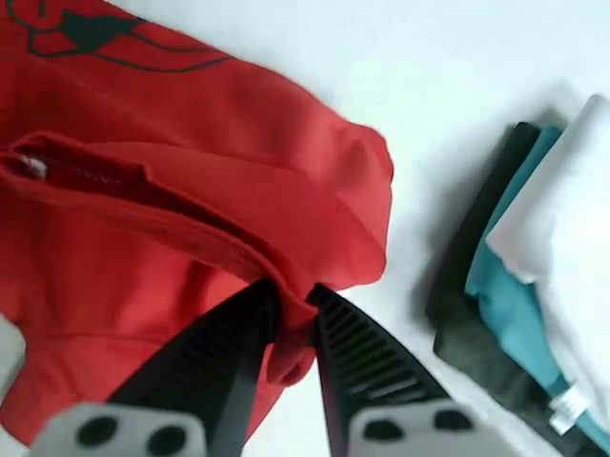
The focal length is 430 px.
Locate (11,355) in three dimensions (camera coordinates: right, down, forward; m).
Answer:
(-0.150, 0.063, 0.212)

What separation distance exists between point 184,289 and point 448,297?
13.8cm

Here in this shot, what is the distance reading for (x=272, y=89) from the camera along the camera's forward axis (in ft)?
0.72

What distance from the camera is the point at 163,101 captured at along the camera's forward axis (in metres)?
0.21

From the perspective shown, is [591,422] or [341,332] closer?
[341,332]

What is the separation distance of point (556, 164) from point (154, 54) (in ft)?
0.69

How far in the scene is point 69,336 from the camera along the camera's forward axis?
0.20m

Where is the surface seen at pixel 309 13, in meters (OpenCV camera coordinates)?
(-0.003, -0.120, 0.240)

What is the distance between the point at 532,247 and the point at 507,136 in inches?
3.83

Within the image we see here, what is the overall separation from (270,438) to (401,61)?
22.6 cm

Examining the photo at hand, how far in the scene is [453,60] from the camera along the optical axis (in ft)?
0.84

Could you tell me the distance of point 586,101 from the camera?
10.68 inches

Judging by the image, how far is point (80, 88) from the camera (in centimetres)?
20.3

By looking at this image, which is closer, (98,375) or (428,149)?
(98,375)

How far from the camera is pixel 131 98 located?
211mm

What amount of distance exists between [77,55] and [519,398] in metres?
0.29

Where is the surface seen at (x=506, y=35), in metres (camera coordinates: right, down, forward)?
(0.116, -0.117, 0.262)

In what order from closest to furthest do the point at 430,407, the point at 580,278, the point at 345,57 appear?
1. the point at 430,407
2. the point at 580,278
3. the point at 345,57

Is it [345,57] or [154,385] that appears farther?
[345,57]

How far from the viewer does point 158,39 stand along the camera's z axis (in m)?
0.22

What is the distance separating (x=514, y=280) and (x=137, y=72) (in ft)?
0.69

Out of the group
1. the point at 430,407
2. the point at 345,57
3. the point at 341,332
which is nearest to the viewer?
the point at 430,407

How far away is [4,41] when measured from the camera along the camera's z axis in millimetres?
207
